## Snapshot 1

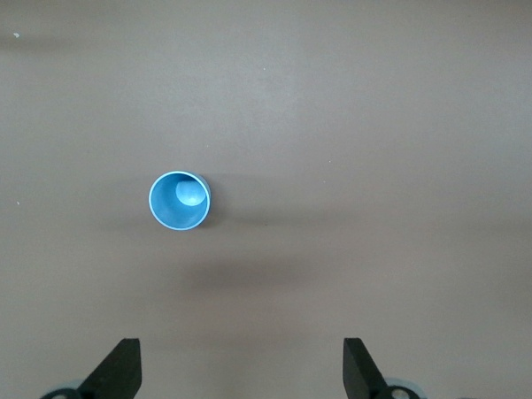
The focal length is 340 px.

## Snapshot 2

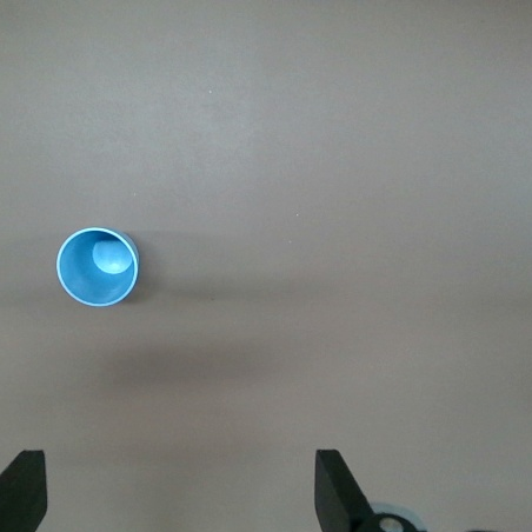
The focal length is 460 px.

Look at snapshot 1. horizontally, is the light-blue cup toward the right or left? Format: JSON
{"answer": "left"}
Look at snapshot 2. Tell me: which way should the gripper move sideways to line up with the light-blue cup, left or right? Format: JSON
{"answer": "left"}
